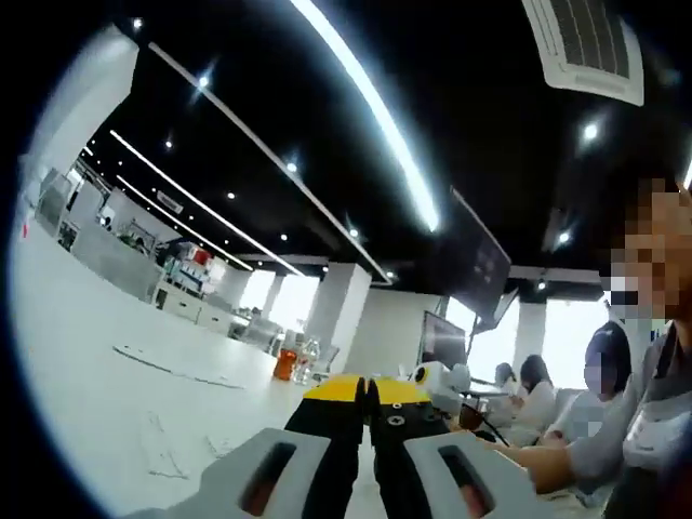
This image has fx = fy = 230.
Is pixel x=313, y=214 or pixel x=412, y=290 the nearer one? Pixel x=313, y=214.
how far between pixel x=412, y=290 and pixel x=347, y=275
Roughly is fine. 1.5 m.
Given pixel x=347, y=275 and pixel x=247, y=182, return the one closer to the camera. Pixel x=247, y=182.
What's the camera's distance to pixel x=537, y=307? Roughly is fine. 3.6 m.
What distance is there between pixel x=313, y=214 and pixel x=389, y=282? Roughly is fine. 2.4 m.
